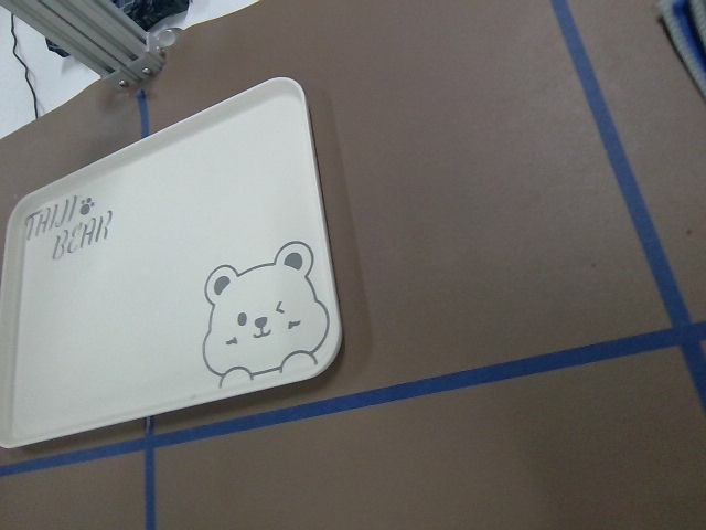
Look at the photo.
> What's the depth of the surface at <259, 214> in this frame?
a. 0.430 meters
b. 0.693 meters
a.
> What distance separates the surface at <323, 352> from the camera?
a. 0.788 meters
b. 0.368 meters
b.
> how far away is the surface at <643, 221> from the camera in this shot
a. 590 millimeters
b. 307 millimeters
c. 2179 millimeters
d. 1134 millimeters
b.
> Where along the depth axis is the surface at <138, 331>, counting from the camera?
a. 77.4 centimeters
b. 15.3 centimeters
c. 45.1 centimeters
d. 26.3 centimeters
c.
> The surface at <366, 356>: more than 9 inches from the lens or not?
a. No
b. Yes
b.
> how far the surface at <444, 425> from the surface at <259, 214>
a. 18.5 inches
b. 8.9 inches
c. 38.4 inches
b.
